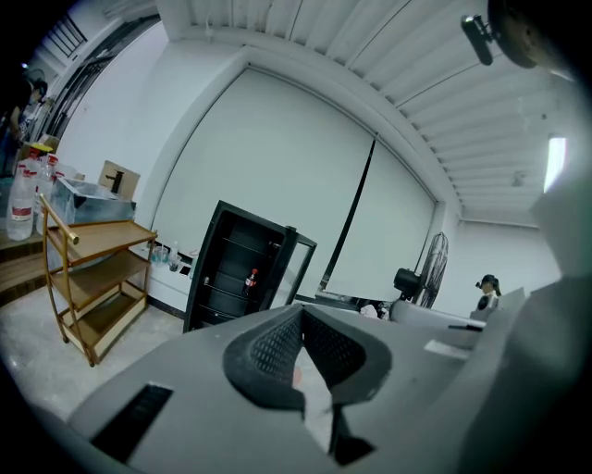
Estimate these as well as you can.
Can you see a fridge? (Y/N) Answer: Y.
